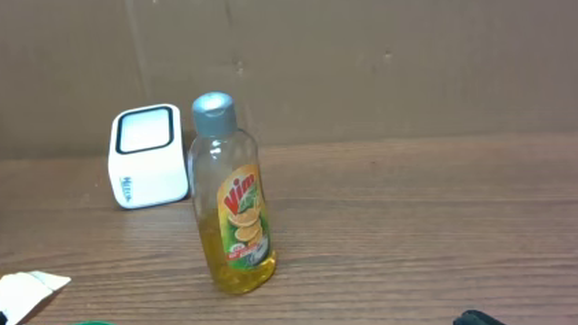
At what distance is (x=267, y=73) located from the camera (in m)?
0.60

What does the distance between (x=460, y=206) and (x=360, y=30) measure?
0.24m

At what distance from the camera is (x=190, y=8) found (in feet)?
1.89

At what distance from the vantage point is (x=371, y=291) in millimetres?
359

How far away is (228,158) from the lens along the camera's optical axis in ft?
1.07

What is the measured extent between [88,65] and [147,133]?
0.19 m

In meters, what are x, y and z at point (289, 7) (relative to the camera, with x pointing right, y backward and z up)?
(-0.001, -0.558, 0.193)

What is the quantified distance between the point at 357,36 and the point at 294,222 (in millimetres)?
254

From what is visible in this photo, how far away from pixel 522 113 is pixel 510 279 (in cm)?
29.1

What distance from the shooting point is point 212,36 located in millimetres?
587

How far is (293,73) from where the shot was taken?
0.59 metres

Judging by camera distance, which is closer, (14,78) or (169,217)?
(169,217)

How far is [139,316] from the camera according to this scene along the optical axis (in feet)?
1.16

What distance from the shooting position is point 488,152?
0.55 m

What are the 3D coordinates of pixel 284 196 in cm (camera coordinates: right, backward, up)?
(-0.6, -50.8, -3.9)

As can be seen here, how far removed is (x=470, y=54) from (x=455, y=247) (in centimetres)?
26.6

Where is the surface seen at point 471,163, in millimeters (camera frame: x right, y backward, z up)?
(205, -529, -2)

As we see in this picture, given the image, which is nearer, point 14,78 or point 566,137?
point 566,137

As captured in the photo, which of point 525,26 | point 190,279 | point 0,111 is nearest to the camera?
point 190,279

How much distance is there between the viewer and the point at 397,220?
44.4 centimetres

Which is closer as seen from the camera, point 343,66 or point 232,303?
point 232,303

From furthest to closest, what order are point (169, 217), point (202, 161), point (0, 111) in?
point (0, 111) > point (169, 217) > point (202, 161)

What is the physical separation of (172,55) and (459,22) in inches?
14.32
